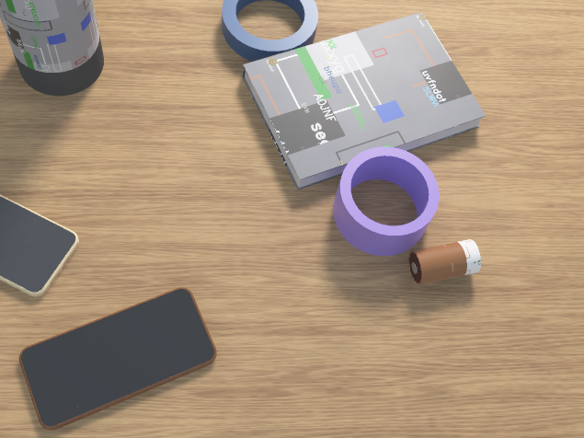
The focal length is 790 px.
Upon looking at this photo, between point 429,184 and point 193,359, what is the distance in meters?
0.277

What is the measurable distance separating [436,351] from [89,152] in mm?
393

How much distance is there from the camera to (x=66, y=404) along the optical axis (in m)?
0.676

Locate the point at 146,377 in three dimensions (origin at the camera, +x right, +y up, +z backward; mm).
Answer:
(-127, -139, -692)

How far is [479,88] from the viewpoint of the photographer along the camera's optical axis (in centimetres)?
87.5

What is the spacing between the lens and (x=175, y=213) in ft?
2.536

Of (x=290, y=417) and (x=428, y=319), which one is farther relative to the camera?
(x=428, y=319)

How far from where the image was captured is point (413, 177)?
78.0 cm

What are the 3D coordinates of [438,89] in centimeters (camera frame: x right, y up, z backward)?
(15.7, 13.8, -84.1)

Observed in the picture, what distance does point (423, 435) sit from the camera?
0.700m

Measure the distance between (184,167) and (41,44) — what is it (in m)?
0.177

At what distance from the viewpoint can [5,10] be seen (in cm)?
71.4

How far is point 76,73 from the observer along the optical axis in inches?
31.35

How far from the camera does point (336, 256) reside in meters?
0.769

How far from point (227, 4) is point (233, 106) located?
12.0 centimetres

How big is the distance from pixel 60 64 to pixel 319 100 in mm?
262

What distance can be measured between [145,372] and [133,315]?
54mm

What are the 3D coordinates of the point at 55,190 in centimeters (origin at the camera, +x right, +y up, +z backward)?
(-23.1, 2.7, -77.2)

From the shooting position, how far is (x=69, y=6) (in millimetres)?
716
